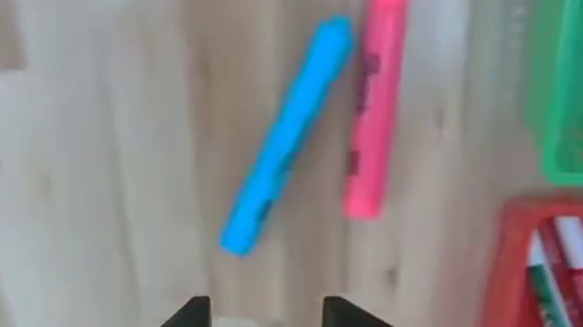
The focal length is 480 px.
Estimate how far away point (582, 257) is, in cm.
22.1
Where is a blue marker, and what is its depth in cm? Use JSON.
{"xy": [331, 43], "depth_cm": 20.6}
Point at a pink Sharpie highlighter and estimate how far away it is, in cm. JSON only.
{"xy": [368, 178], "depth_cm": 22.2}
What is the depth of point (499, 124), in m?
0.22
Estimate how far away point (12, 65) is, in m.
0.25
